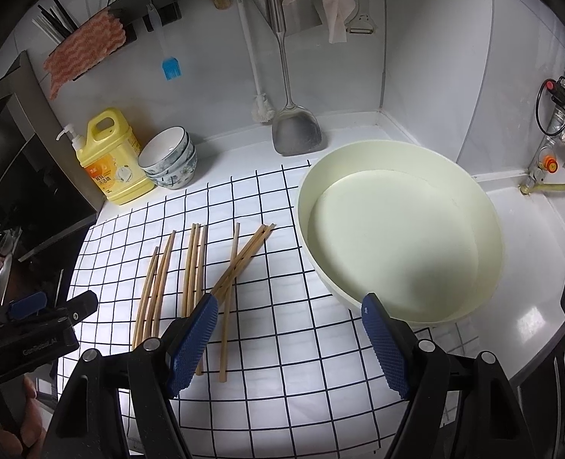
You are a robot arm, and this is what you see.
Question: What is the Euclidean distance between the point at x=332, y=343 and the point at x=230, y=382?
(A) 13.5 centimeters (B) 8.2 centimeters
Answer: A

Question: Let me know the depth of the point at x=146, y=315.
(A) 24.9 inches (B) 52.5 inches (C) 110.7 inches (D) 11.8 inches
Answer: D

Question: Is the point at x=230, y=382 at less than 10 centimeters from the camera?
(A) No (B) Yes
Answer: A

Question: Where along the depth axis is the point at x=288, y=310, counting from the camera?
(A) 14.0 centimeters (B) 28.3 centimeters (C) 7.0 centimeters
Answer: B

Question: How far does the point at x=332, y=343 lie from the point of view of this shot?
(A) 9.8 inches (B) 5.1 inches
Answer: A

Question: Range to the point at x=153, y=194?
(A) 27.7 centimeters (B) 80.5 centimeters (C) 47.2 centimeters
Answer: C

